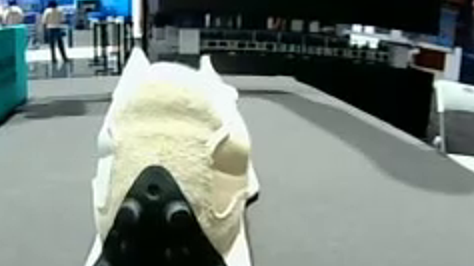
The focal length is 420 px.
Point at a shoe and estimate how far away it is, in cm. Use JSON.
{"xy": [175, 185], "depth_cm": 17.4}
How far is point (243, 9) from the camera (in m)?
2.393
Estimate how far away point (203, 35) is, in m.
2.451
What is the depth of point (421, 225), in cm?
30.5
